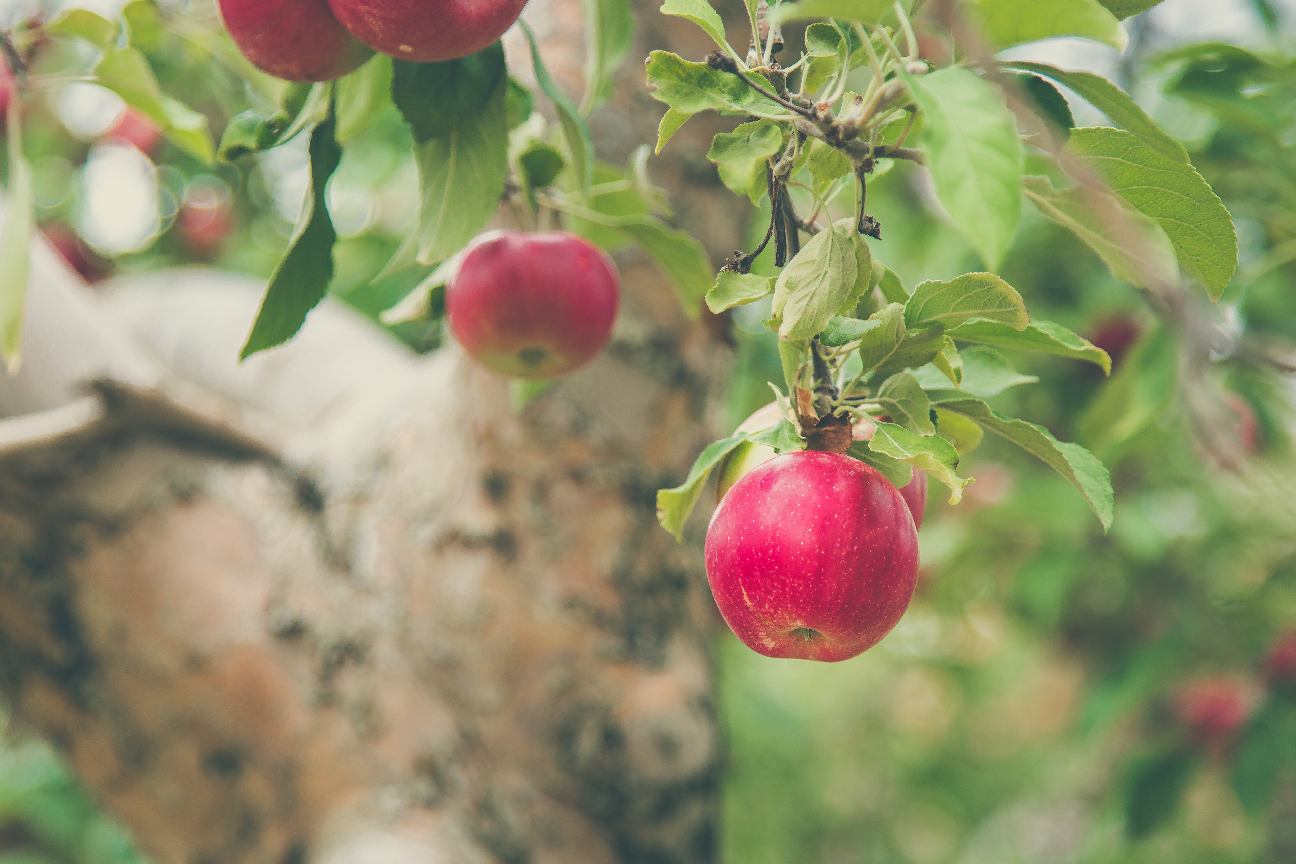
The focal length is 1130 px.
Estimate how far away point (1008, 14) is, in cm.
33.0
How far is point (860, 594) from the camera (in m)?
0.373
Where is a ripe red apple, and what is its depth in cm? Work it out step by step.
Position in the image: (813, 557)
Edges: (714, 596), (911, 518)
Size in the image = sqrt((911 - 714)^2 + (596 - 518)^2) = 212 px
True size: about 7.0 cm
Distance = focal length * true size / size in the image = 1130 * 7.0 / 212 = 37.3 cm
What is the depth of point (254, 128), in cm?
44.6
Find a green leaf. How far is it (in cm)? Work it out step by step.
Position in the image: (301, 255)
Edges: (272, 346), (332, 118)
Size in the image = sqrt((332 - 272)^2 + (346 - 118)^2) = 236 px
True size: about 9.4 cm
Distance = focal length * true size / size in the image = 1130 * 9.4 / 236 = 45.0 cm
